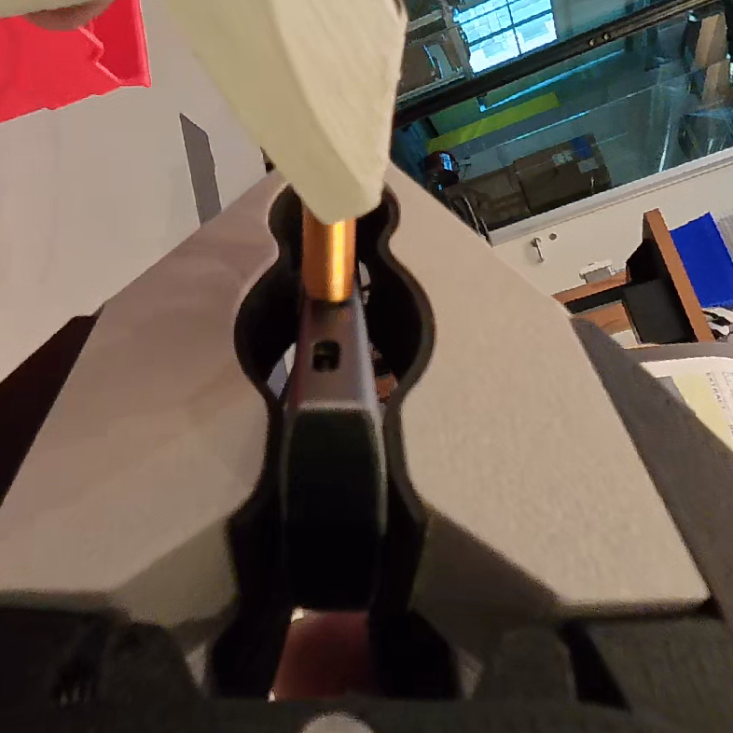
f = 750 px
How far into the scene is the spot at pixel (669, 338), counting from the camera? Answer: 1699 mm.
If I'm looking through this camera, how far away is the spot at pixel (662, 420)? Answer: 84 mm.
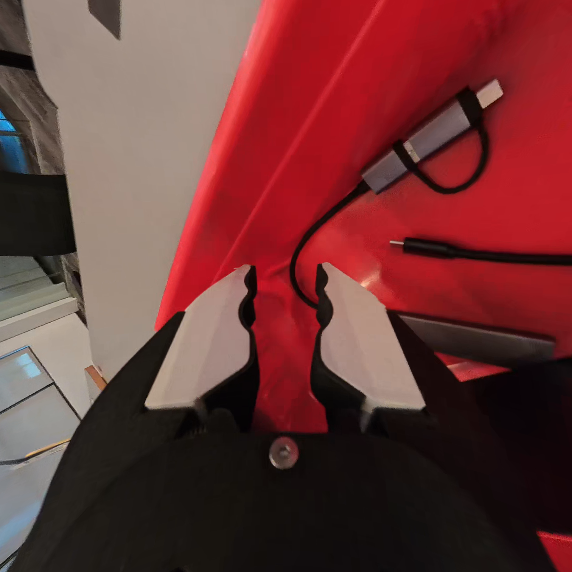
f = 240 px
How far into the scene is the spot at pixel (547, 288), counting from the camera? Answer: 114 mm.
If I'm looking through this camera, how far away is the spot at pixel (24, 137)? Answer: 2317 mm.
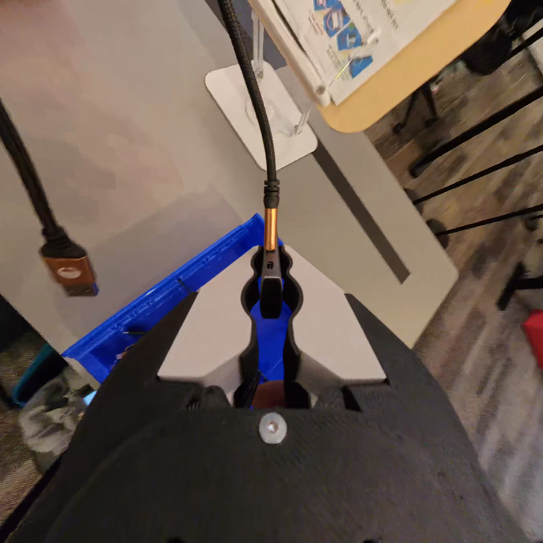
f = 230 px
How far into the scene is the spot at pixel (132, 328), counting from the camera? Answer: 339 mm.
If I'm looking through this camera, how far away is the spot at pixel (87, 504)? Answer: 40 mm.
